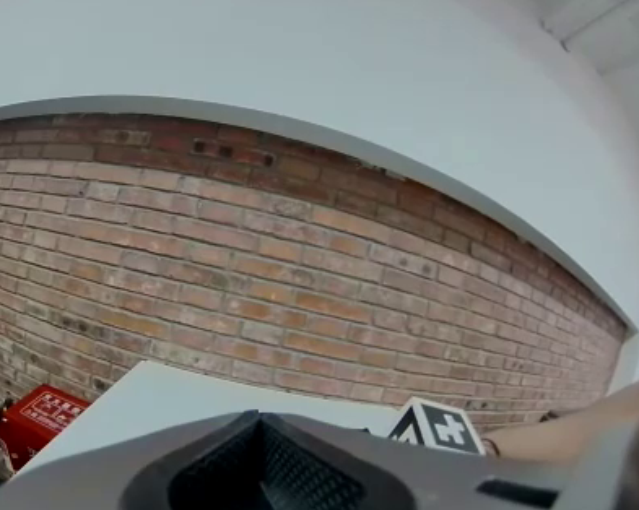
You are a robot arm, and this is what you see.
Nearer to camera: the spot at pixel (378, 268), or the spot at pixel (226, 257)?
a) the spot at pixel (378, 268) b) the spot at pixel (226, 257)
b)
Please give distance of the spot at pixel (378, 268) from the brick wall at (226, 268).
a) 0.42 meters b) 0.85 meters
a)
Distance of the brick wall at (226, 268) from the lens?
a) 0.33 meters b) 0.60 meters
b)
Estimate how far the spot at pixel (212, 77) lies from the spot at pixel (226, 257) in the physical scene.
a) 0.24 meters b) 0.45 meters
b)
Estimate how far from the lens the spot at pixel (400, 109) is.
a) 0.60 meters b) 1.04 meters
a)
